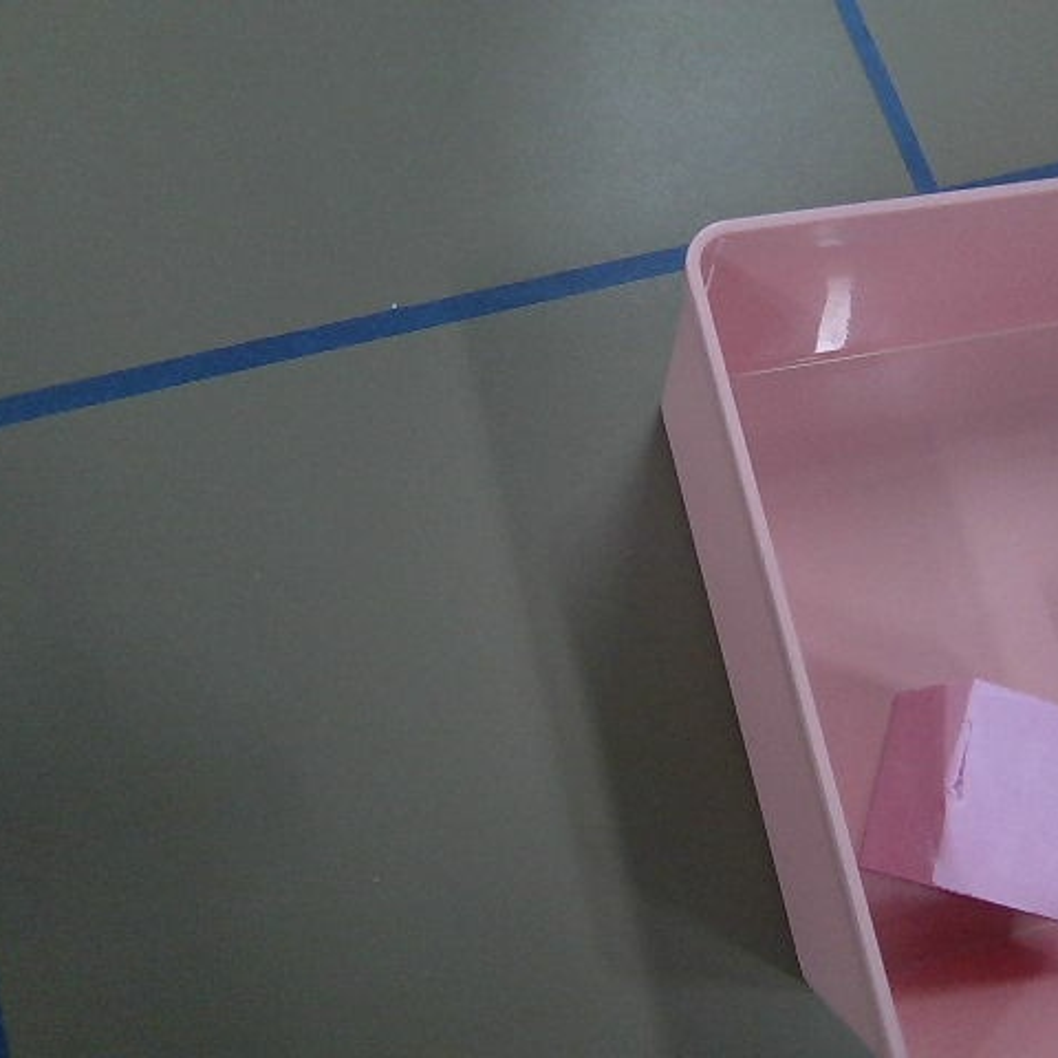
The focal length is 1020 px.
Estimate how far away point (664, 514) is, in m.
0.376
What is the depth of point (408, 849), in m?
0.337
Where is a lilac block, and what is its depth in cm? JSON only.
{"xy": [1003, 803], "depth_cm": 31.9}
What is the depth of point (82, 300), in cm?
35.9
